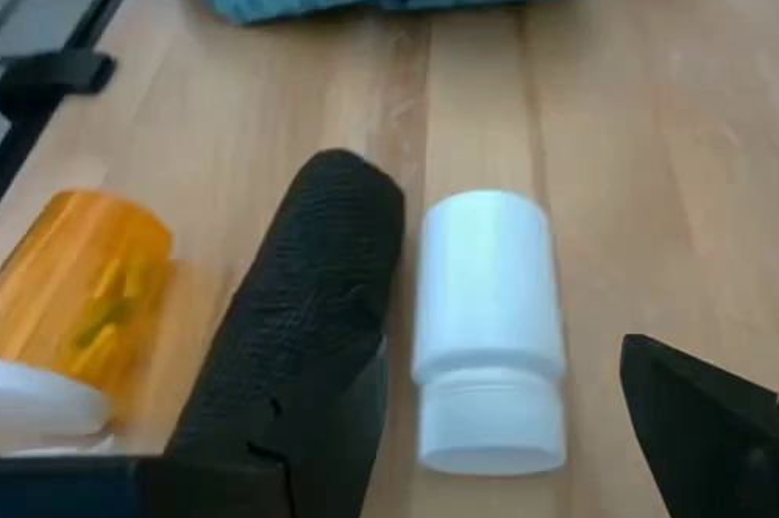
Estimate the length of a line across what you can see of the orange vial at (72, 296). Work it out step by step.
Physical size ≈ 7.3 cm
Edge pixels: (6, 424), (123, 200)
Size in pixels = √((123 - 6)² + (424 - 200)²) = 253 px
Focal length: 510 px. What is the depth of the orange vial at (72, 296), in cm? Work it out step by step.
Depth = focal length × physical size / size in pixels = 510 × 7.3 / 253 = 14.7 cm
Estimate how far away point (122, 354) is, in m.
0.157
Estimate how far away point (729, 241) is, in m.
0.169
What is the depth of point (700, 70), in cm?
21.3
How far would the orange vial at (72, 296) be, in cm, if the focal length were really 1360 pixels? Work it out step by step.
Depth = focal length × physical size / size in pixels = 1360 × 7.3 / 253 = 39.2 cm
